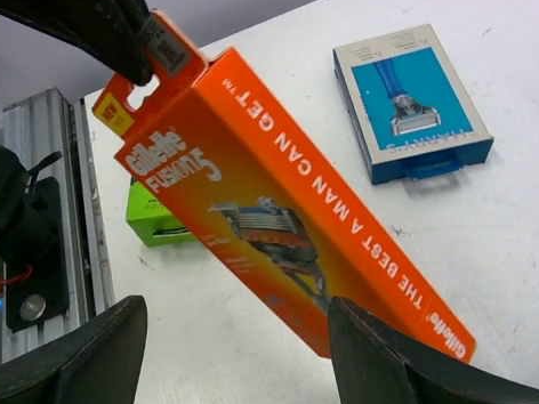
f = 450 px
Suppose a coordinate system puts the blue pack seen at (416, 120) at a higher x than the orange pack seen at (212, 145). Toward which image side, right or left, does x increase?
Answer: right
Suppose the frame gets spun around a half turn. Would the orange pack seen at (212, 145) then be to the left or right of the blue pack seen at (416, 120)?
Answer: right
